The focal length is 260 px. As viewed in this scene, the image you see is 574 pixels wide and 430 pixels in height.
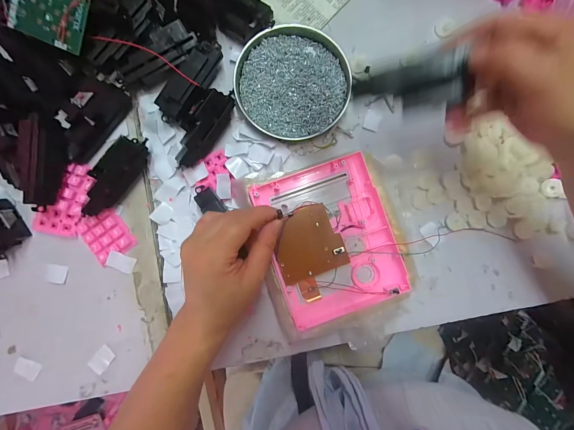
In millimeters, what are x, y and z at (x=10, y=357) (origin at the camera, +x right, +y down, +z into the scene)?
(-325, 167, 309)

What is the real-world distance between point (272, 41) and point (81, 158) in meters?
0.260

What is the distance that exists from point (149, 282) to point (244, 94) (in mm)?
252

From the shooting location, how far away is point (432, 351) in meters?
0.385

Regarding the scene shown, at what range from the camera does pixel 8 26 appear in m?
0.268

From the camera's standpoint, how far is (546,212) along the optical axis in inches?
12.99

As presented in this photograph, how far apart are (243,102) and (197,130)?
0.067 metres

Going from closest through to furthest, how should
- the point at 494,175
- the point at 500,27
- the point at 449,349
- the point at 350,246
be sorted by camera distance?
the point at 500,27
the point at 350,246
the point at 494,175
the point at 449,349

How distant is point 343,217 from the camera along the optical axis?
11.77 inches

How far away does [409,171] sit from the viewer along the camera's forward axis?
1.065ft

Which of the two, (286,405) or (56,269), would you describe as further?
(286,405)

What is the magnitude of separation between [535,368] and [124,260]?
786mm

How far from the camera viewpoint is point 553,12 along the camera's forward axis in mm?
296

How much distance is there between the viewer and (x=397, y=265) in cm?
29.5

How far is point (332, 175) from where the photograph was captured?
0.301 m

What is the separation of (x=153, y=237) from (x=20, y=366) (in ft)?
0.704

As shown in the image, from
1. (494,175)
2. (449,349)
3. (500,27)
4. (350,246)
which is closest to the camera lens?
(500,27)

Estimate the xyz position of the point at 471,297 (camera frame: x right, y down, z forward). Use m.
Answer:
(0.232, 0.104, 0.331)

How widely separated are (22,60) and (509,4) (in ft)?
1.964

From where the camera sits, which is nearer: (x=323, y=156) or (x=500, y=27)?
(x=500, y=27)

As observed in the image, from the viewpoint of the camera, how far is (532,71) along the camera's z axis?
0.179 meters

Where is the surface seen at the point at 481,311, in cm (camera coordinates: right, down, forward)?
(24.4, 12.1, 32.9)
